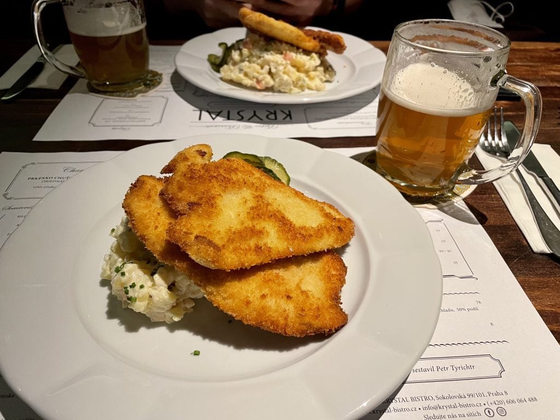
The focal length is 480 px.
A straight line from the white ceramic plate @ (346,68) to the glass beer mug with handle @ (444,105) would be 25.8cm long.
The estimated depth of the white ceramic plate @ (346,68) from the camera is 62.4cm.
The restaurant menu card @ (201,112) is at a depth of 54.7cm.
The distance between the lens and the surface at (130,76) is 56.6cm.
The straight-line distance between the restaurant menu card @ (201,112) and the surface at (429,262) is 32.3cm.
The camera's distance to the glass beer mug with handle @ (444,105) comes out to 39.2cm.
